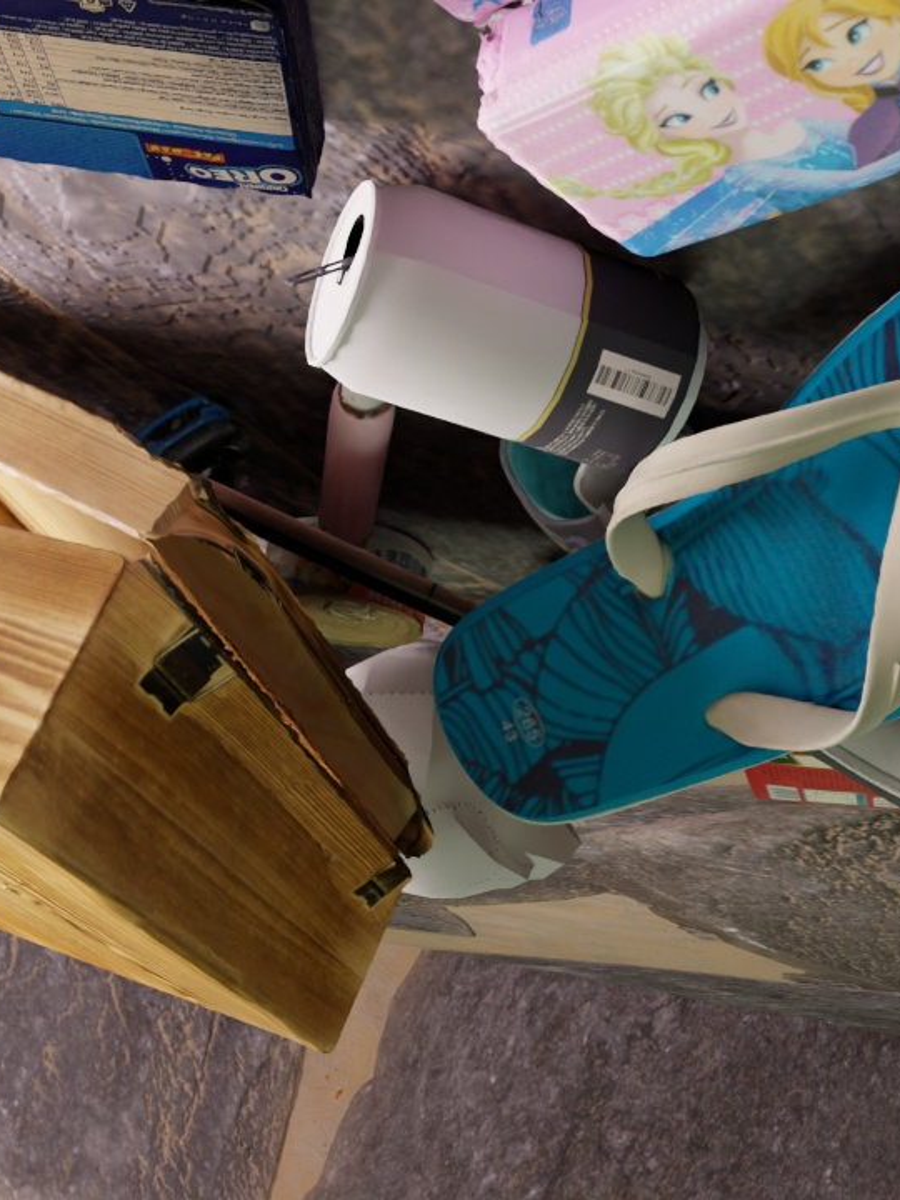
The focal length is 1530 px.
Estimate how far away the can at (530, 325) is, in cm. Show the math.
Endpoints: (305, 275), (698, 392)
True size ≈ 12.7 cm
Size in the image = √((698 − 305)² + (392 − 275)²) = 410 px
Depth = focal length × true size ÷ size in the image = 1530 × 12.7 ÷ 410 = 47.4 cm
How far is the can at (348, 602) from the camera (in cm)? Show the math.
Endpoints: (264, 550), (429, 550)
True size ≈ 8.3 cm
Size in the image = 429 − 264 = 165 px
Depth = focal length × true size ÷ size in the image = 1530 × 8.3 ÷ 165 = 77.0 cm
